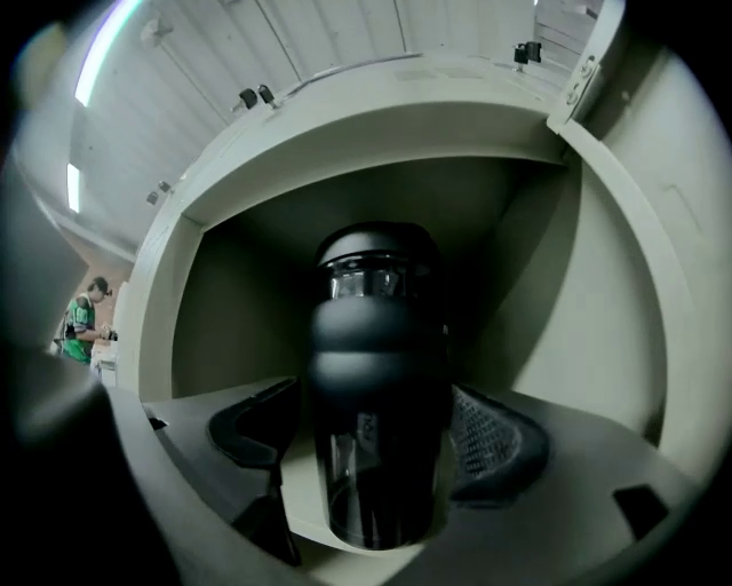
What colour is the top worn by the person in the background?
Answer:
The person's top looks mostly green.
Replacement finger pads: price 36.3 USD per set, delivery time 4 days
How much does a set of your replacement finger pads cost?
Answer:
36.3 USD
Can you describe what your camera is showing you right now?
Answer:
I see a dark bottle standing upright between my gripper's two fingers, in front of a pale, open compartment with a shadowed interior. Above it is a light-coloured ceiling with bright strip lights on the left. A person stands in the background at the far left.
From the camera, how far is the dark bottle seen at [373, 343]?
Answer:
Around 8.4 cm.
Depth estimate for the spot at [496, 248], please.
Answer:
Around 15.4 cm.
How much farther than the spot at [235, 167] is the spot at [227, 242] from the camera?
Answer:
Around 5.4 cm.
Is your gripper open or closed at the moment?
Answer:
Open, around the bottle
